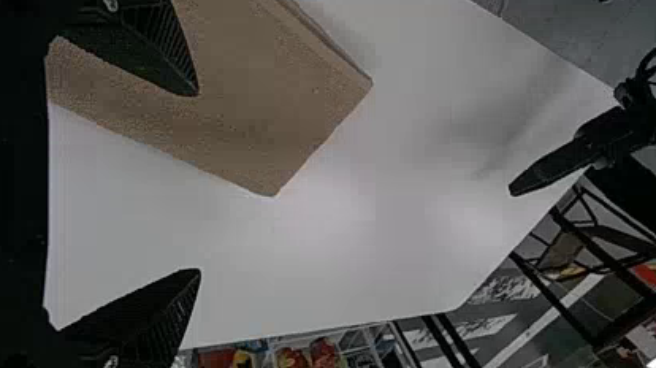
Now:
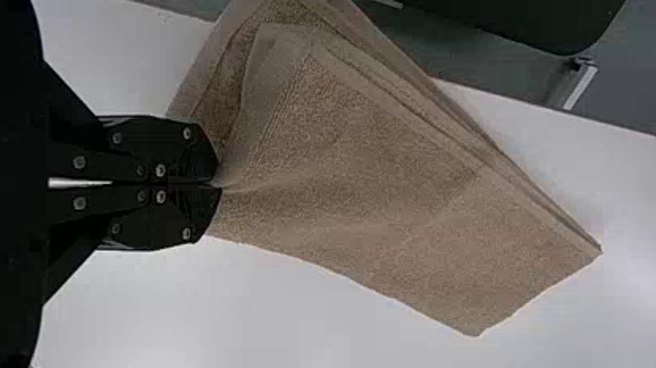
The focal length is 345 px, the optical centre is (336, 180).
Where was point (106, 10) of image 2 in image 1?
out of view
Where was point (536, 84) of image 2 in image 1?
hidden
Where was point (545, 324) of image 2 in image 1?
[305, 189]
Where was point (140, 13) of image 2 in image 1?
out of view
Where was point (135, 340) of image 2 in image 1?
out of view
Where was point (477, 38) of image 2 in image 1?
out of view
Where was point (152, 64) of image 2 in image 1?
out of view
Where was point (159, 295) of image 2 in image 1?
out of view
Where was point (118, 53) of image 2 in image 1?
out of view
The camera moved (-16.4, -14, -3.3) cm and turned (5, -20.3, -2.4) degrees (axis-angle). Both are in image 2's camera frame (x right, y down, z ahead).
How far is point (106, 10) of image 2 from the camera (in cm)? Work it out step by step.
Same point in image 1: out of view, so can't triangulate
Depth by eye ≈ 21.8 cm
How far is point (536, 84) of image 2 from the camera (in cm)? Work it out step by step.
Same point in image 1: hidden, so can't triangulate
Depth by eye ≈ 110.4 cm
